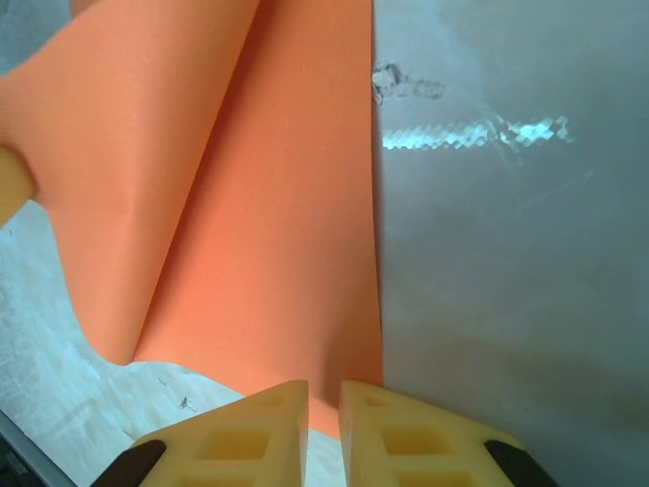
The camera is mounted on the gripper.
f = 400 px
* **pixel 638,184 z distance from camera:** 5.1 cm
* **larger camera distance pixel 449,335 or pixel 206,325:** pixel 206,325
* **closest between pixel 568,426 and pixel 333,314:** pixel 568,426
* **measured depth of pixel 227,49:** 7.5 cm
